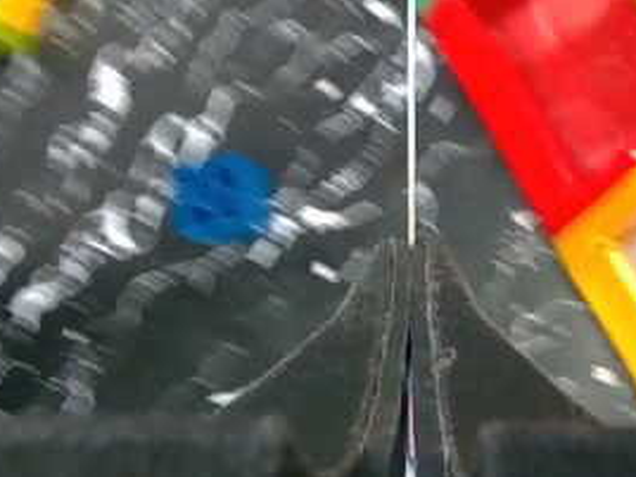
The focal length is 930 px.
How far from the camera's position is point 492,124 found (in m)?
0.397

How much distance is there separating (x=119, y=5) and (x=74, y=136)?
0.244 feet

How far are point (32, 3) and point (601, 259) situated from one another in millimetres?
338

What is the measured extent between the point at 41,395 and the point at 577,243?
0.276 meters

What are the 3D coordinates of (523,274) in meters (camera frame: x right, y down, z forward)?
(0.092, 0.016, 0.415)

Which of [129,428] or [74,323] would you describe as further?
[74,323]

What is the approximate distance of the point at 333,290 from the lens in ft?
1.456

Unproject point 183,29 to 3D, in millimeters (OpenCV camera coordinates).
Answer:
(-70, -110, 492)

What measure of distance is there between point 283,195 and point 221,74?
74 millimetres

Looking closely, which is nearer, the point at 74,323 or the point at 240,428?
the point at 240,428

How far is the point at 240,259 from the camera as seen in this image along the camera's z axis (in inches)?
18.18

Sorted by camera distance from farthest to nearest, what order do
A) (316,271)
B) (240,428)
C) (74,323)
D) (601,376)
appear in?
(74,323), (316,271), (601,376), (240,428)

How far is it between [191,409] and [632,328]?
0.212m

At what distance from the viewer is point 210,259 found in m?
0.467

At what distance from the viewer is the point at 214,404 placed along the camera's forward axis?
0.455 meters

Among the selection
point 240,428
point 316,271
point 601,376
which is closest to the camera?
point 240,428

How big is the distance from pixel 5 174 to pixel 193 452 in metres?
0.506

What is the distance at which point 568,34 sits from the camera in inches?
16.51

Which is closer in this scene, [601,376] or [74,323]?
[601,376]

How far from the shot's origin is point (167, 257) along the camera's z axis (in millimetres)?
475

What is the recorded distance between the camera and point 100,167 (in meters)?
0.495

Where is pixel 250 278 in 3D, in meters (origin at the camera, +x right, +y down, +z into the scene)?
(-0.032, 0.019, 0.459)

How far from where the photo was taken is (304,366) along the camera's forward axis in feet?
0.315
